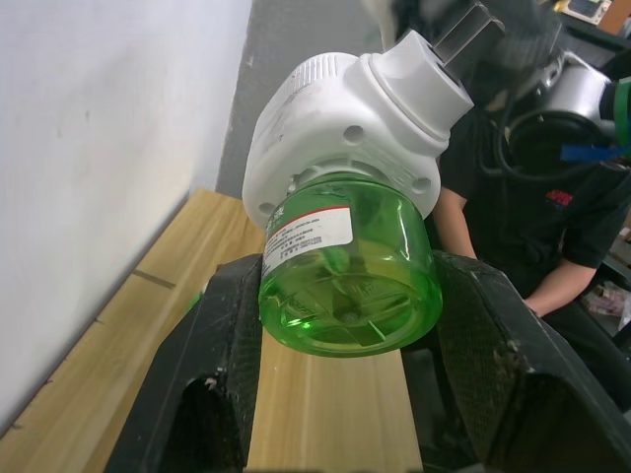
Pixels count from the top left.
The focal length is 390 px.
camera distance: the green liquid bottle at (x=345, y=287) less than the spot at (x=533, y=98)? Yes
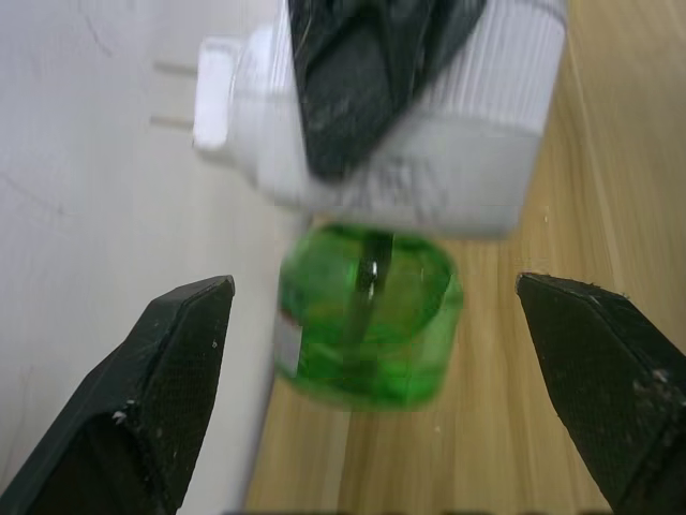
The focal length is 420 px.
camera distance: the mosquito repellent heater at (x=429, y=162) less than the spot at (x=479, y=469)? Yes
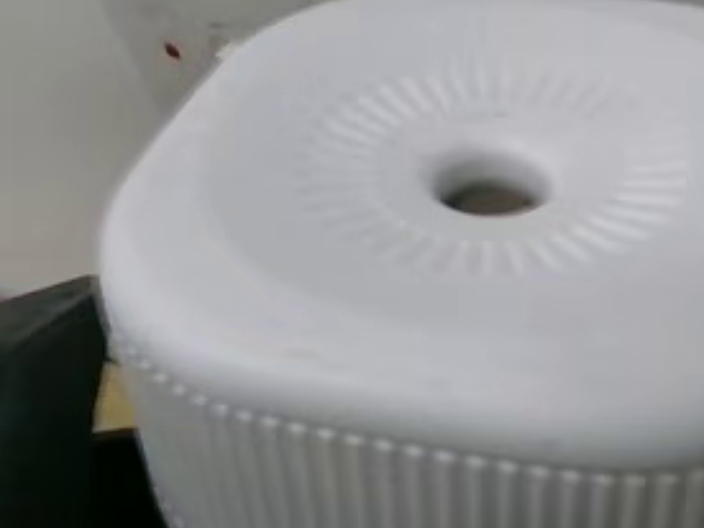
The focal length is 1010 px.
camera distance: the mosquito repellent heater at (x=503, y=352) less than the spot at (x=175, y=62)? Yes
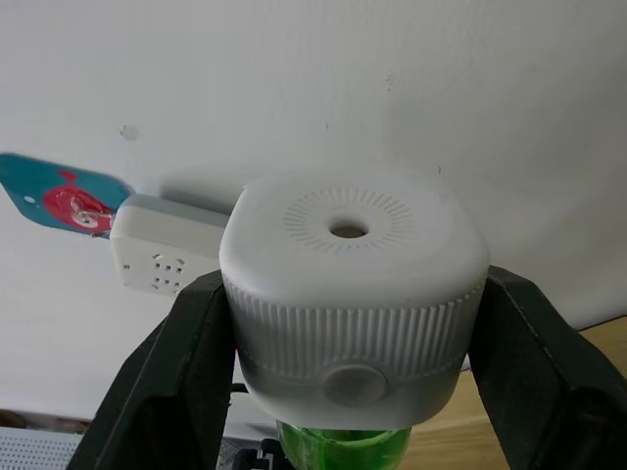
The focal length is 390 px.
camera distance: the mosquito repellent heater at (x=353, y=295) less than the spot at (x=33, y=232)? Yes
